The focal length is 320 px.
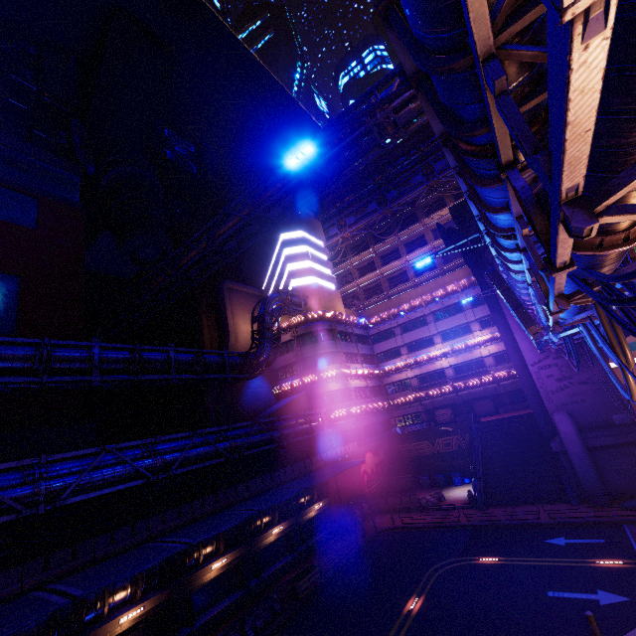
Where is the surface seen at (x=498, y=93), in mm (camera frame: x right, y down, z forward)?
(2180, -2709, 3844)

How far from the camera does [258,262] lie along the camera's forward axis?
47.8 meters

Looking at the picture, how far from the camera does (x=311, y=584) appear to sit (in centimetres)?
1959

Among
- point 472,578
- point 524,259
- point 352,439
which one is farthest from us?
point 352,439

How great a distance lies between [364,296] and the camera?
195ft

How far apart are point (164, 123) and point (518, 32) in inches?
2979

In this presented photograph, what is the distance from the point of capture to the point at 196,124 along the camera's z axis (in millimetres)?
64438

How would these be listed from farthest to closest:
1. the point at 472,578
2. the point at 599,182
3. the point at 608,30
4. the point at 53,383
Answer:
1. the point at 53,383
2. the point at 472,578
3. the point at 599,182
4. the point at 608,30

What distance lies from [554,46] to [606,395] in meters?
29.9

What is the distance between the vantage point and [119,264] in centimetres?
4534

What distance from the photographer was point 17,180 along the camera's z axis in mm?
29234

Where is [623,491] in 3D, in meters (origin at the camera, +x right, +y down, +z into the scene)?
(20.87, 11.84, 21.72)

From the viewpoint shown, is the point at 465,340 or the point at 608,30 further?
the point at 465,340

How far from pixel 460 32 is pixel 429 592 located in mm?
22474

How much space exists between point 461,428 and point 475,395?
572 cm

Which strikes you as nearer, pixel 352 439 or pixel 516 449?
pixel 516 449

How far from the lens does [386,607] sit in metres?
16.4

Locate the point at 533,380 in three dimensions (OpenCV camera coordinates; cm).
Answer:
(1901, 549, 2809)

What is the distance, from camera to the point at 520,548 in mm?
19000

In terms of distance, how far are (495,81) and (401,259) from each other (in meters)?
53.2

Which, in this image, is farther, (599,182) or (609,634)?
(609,634)

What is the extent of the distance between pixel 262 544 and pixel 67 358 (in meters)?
17.6

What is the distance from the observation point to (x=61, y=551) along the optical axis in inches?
556
